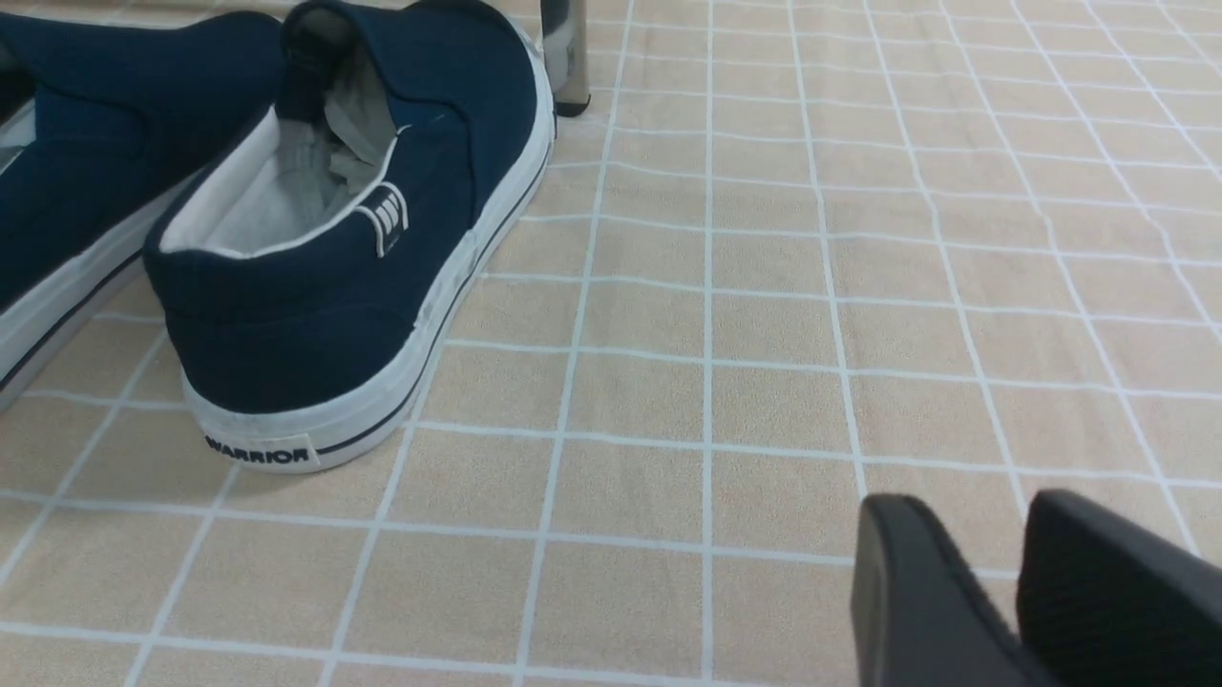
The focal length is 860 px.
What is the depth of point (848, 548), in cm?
25.0
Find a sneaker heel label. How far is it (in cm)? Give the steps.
Location: (286, 451)
Endpoints: (209, 446), (315, 451)
Span in the image = sqrt((315 - 209)^2 + (451 - 446)^2) = 106 px
True span ≈ 3.2 cm
Distance from the camera = focal length * true span / span in the image = 860 * 3.2 / 106 = 26.0 cm
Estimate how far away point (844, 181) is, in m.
0.390
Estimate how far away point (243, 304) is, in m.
0.221
